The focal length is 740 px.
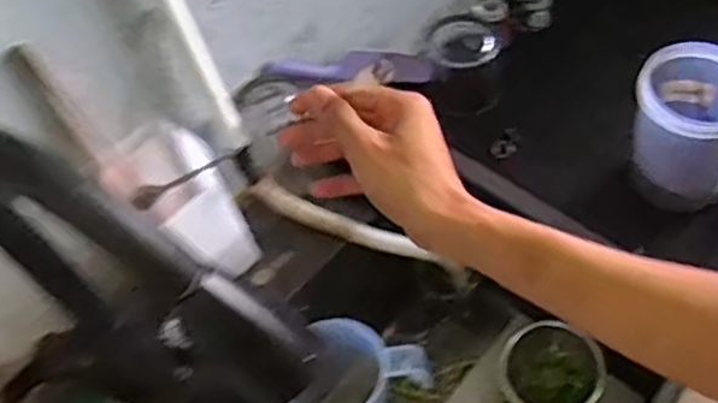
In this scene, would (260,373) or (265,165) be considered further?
(265,165)

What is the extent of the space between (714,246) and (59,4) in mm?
645

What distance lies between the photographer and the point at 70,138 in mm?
641

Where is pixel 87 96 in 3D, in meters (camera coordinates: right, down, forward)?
(-0.201, -0.084, 0.639)

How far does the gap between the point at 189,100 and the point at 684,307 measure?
0.47m

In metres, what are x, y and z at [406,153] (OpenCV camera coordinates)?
(0.033, -0.032, 0.494)

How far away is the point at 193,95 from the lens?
0.70m

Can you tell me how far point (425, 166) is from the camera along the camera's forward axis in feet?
1.62

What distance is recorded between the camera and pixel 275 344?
453 mm

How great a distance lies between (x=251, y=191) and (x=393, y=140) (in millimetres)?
333

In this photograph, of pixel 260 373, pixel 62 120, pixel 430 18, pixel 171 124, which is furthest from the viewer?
pixel 430 18

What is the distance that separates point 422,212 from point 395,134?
0.201ft

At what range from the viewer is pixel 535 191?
0.81m

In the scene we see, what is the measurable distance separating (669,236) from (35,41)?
611mm

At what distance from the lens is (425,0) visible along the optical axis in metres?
0.87

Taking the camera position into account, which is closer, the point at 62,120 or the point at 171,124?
the point at 62,120

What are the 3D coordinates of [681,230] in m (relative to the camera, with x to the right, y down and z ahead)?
(0.355, 0.033, 0.767)

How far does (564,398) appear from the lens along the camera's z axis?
0.85 meters

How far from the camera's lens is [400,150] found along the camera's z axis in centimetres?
49.3

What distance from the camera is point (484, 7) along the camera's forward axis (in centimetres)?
90.6

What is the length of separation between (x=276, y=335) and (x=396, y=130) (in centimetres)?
15.6

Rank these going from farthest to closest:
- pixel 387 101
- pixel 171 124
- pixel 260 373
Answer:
pixel 171 124 > pixel 387 101 > pixel 260 373
